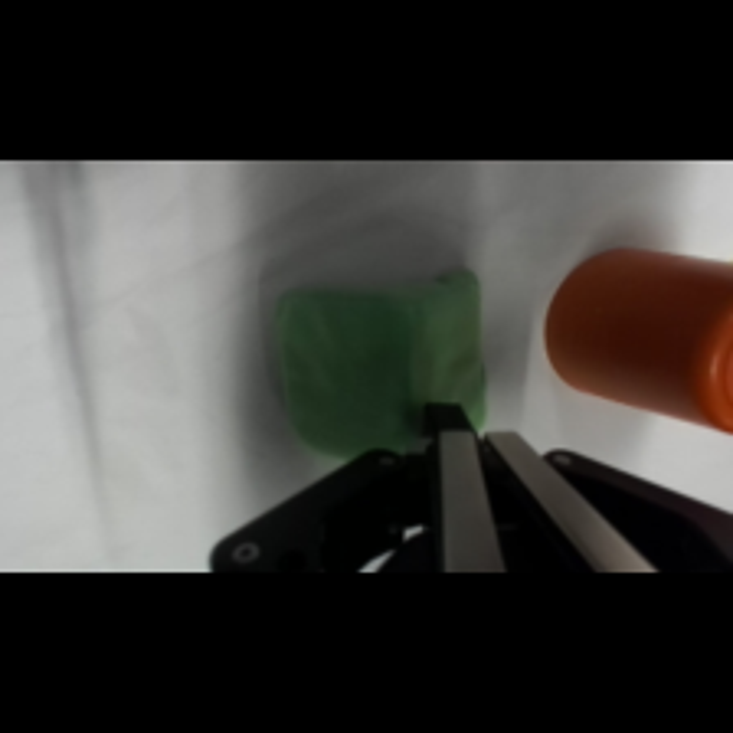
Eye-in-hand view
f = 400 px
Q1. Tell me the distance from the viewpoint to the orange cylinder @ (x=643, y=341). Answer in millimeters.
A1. around 157 millimeters

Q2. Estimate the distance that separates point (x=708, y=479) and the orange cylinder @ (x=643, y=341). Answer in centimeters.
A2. around 15.6 centimeters

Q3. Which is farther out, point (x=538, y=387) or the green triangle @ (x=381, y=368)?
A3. point (x=538, y=387)

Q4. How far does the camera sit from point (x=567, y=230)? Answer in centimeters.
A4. around 20.0 centimeters

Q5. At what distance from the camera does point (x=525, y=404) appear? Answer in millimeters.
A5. around 219 millimeters

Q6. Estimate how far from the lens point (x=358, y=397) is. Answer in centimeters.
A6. around 16.6 centimeters

